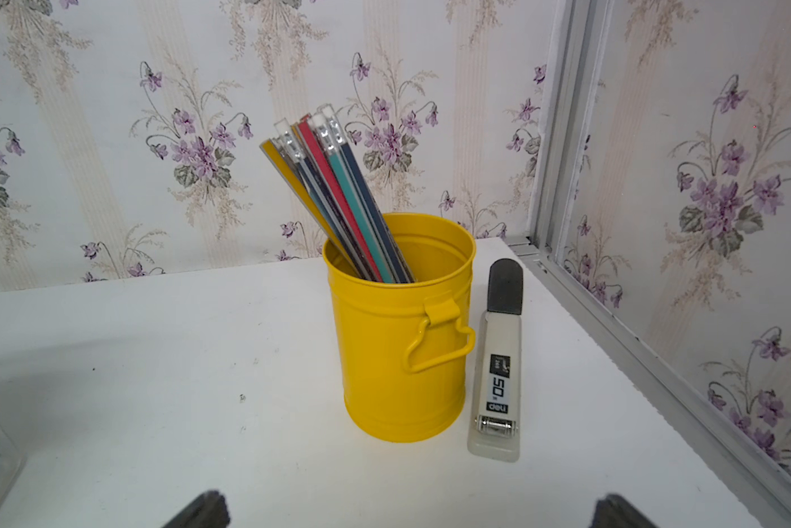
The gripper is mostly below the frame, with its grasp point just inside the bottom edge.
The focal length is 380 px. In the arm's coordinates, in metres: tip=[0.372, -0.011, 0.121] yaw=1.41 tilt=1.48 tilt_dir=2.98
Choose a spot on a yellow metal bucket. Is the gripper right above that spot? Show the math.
Yellow metal bucket: pixel (404, 326)
Spot straight below the gripper: below the image
Gap right in the image ≈ 0.000 m
Gap up in the image ≈ 0.118 m
Image right, in the arm's axes = (cos(yaw), sin(yaw)) = (cos(1.41), sin(1.41)) = (0.160, 0.987)
Image up, in the arm's axes = (-sin(yaw), cos(yaw)) = (-0.987, 0.160)
Move = gap right · image right + gap up · image up = 0.000 · (0.160, 0.987) + 0.118 · (-0.987, 0.160) = (-0.116, 0.019) m
Goal = tip + move = (0.372, -0.011) + (-0.116, 0.019) = (0.256, 0.008) m
Length of the move = √((-0.116)² + 0.019²) = 0.118 m
Lined up (within 0.02 m)? 0.118 ≥ 0.02, so no
